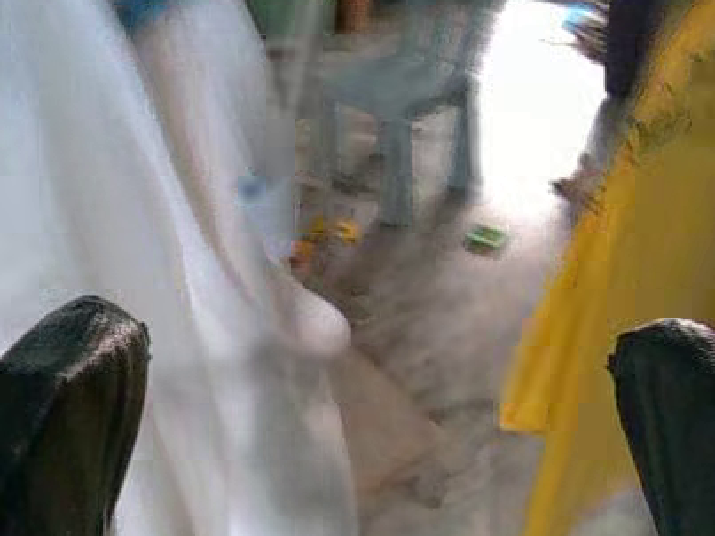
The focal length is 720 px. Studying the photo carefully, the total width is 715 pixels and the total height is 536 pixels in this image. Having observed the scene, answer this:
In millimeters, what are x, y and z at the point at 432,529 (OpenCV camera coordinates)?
(103, 364, 993)

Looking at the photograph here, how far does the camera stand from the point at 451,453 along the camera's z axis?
43.53 inches

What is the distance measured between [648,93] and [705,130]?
0.207ft

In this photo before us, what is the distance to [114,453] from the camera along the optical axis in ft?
0.28

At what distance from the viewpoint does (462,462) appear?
1.09m

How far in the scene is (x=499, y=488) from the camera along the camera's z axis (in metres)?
1.05

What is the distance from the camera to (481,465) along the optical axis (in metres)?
1.09

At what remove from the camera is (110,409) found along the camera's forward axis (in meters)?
0.08

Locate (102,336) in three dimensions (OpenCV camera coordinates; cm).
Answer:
(-3.1, 0.8, 8.7)

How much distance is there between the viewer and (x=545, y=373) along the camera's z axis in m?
0.71

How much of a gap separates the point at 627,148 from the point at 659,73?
0.06 m

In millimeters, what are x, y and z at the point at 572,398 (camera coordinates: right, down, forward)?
(205, 126, 700)

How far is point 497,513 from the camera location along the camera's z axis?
1019 millimetres

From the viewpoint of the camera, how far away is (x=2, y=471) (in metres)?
0.06
